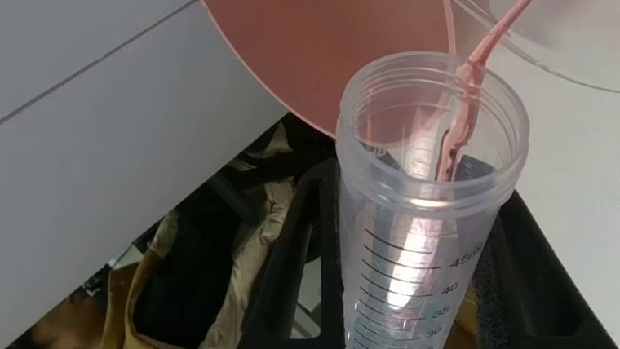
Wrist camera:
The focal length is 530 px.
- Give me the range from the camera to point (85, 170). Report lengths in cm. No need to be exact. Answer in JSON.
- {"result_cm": 49}
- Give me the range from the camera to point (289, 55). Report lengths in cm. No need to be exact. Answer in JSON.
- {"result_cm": 27}
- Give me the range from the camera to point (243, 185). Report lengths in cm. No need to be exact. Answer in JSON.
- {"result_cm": 103}
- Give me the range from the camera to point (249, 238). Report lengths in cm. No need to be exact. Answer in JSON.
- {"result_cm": 99}
